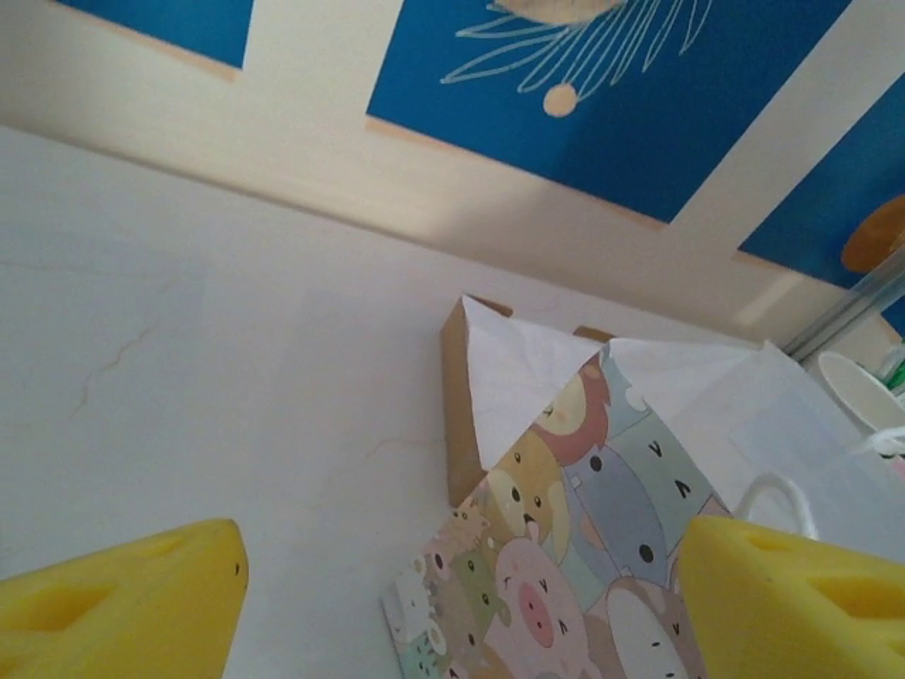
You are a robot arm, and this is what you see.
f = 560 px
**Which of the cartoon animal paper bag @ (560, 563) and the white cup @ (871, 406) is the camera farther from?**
In terms of distance to the camera, between the cartoon animal paper bag @ (560, 563) and the white cup @ (871, 406) the larger belongs to the white cup.

